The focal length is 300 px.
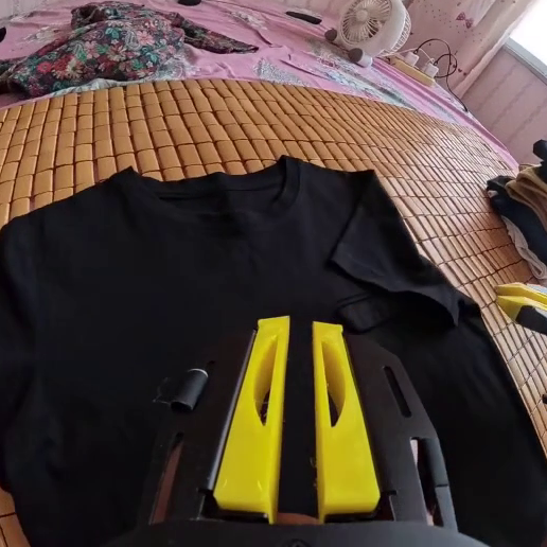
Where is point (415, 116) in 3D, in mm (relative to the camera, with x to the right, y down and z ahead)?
(357, -430, 680)

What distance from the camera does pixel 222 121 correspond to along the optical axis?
40.4 centimetres

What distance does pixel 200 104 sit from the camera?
419 millimetres

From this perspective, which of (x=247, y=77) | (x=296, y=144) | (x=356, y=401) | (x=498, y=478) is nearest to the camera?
(x=356, y=401)

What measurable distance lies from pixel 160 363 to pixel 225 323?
61mm

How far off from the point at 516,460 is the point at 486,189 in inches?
23.41

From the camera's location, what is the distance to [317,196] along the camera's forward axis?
0.360 meters

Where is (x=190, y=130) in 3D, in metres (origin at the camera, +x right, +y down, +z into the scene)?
(-0.114, -0.192, 0.376)

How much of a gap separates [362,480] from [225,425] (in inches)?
1.50

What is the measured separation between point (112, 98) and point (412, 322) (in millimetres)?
528

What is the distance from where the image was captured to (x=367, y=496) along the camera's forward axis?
0.052 m

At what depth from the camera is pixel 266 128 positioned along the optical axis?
0.419 meters

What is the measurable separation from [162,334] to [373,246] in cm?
24.5

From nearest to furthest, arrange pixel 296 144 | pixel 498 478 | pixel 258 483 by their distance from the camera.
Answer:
1. pixel 258 483
2. pixel 498 478
3. pixel 296 144

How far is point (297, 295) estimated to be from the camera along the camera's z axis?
0.273m

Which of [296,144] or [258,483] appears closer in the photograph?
[258,483]

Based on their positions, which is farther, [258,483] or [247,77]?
[247,77]

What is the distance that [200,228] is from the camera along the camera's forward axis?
28.6 cm

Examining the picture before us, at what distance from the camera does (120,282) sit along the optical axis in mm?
235

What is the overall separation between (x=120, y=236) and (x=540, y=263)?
26.66 inches

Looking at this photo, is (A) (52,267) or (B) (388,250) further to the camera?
(B) (388,250)

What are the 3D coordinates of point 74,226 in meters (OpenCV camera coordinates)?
(-0.187, -0.049, 0.248)

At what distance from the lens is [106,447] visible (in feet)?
0.537
